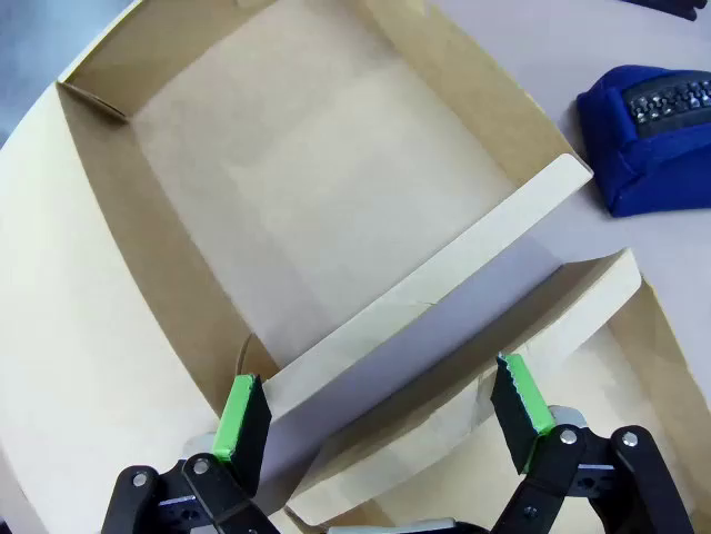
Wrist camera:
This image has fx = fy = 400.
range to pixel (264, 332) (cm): 24.8
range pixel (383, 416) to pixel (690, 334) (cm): 22.5
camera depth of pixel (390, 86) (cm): 25.0
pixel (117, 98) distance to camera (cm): 23.9
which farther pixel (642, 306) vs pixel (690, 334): pixel (690, 334)
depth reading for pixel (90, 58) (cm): 18.9
